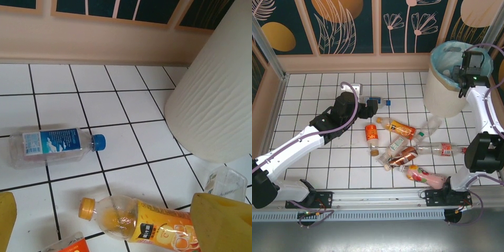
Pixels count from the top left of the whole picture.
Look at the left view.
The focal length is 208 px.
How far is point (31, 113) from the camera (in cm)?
42.2
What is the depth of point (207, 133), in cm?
40.8
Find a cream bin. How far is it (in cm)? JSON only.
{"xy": [227, 94], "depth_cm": 34.6}
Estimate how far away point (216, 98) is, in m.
0.364
